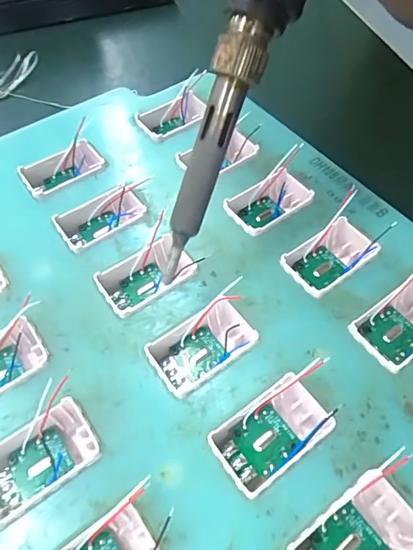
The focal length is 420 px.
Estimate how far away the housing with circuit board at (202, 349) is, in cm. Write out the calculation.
Opposite edges: (158, 376), (243, 317)
True span ≈ 3.3 cm
Span in pixels = √((243 − 158)² + (376 − 317)²) = 103 px
Distance = focal length × true span ÷ span in pixels = 420 × 3.3 ÷ 103 = 13.5 cm
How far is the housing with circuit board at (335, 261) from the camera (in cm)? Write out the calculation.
Opposite edges: (295, 281), (362, 233)
True span ≈ 3.0 cm
Span in pixels = √((362 − 295)² + (281 − 233)²) = 82 px
Distance = focal length × true span ÷ span in pixels = 420 × 3.0 ÷ 82 = 15.4 cm
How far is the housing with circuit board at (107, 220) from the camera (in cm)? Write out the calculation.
Opposite edges: (53, 225), (151, 179)
True span ≈ 4.1 cm
Span in pixels = √((151 − 53)² + (225 − 179)²) = 108 px
Distance = focal length × true span ÷ span in pixels = 420 × 4.1 ÷ 108 = 15.9 cm
